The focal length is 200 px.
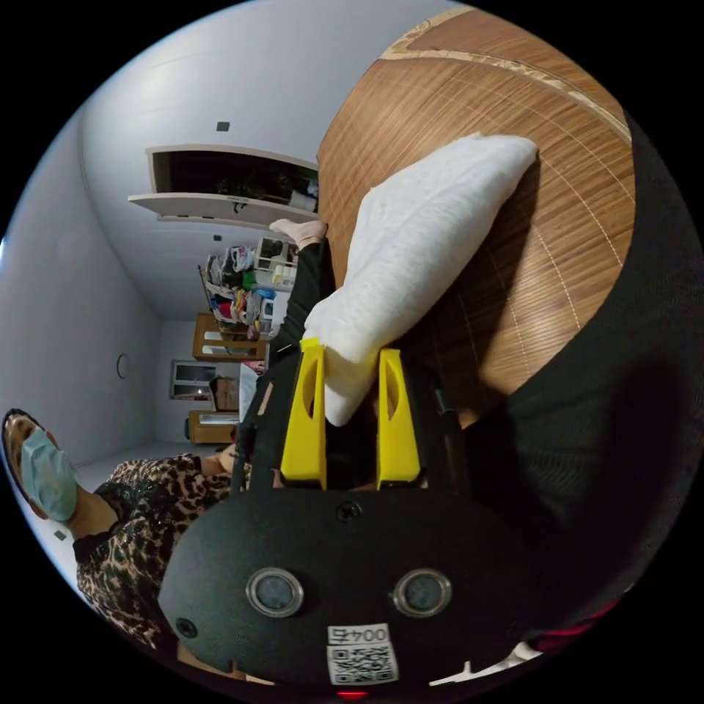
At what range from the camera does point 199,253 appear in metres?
2.877

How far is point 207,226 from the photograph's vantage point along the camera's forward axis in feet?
7.840

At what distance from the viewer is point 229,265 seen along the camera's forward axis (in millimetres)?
2887

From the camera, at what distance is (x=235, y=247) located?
9.303ft

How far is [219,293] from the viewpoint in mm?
3238

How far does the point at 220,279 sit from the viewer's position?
300.6cm

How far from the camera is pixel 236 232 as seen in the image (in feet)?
8.710

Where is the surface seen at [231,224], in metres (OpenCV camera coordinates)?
(-1.902, -2.104, 2.473)

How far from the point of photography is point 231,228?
2546 mm

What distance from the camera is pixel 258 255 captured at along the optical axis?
2.809m
